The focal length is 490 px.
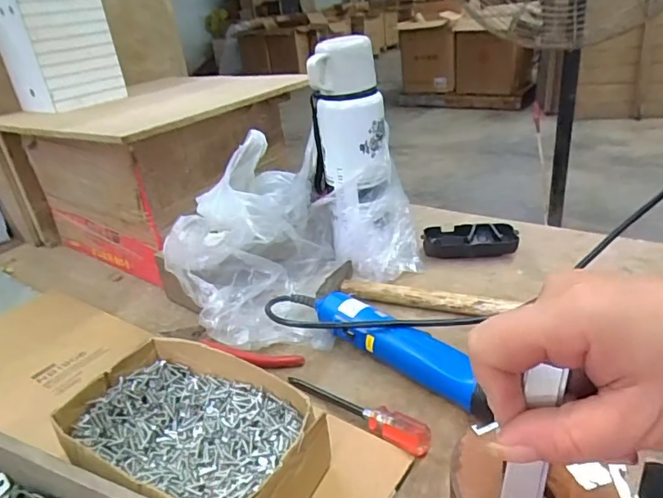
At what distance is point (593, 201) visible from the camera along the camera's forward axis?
2.06 meters

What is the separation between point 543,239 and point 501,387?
0.48 meters

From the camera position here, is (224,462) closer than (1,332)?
Yes

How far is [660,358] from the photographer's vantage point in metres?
0.16

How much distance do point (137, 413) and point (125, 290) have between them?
279mm

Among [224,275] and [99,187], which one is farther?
[99,187]

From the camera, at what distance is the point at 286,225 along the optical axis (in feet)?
1.79

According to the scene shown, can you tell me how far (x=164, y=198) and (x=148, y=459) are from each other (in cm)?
29.6

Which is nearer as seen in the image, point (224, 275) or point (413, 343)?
point (413, 343)

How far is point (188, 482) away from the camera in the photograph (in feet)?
0.99

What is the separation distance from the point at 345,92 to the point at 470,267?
9.66 inches

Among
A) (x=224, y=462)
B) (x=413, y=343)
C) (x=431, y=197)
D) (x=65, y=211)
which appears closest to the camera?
(x=224, y=462)

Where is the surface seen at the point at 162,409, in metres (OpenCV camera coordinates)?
(-0.132, 0.126, 0.383)

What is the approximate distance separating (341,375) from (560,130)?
1037 mm

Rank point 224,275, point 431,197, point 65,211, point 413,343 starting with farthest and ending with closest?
point 431,197
point 65,211
point 224,275
point 413,343

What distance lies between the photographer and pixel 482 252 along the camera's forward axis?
1.896 ft

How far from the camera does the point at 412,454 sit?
34.8 centimetres

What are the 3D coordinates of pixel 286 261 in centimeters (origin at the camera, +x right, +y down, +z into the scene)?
(-5.3, 1.5, 57.3)

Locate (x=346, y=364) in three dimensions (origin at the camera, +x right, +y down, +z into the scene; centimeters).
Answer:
(1.4, 10.7, 45.4)

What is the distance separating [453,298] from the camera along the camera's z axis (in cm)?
49.5

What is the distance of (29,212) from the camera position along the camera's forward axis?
0.73 meters

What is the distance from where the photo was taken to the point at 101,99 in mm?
662

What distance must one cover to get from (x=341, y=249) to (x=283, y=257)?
7.4cm
